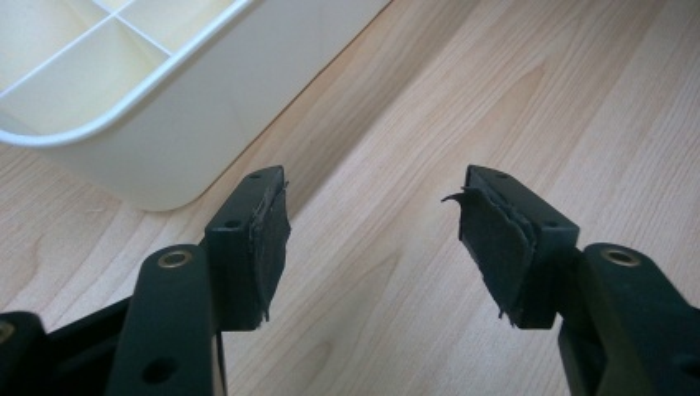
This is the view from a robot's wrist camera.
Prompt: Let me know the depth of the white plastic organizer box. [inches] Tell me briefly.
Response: Looks like 4.1 inches.

